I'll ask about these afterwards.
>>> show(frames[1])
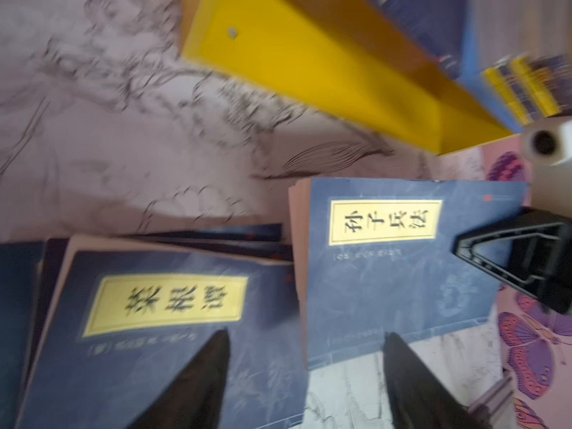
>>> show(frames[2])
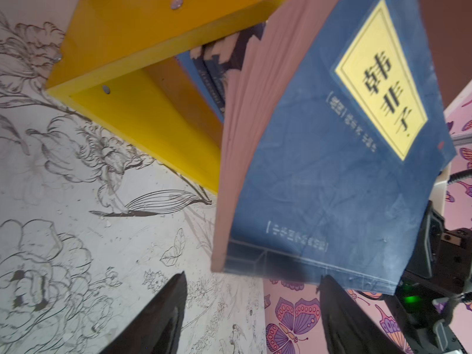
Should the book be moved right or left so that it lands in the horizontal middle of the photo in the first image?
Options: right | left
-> left
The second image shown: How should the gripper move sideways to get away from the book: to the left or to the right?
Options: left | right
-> left
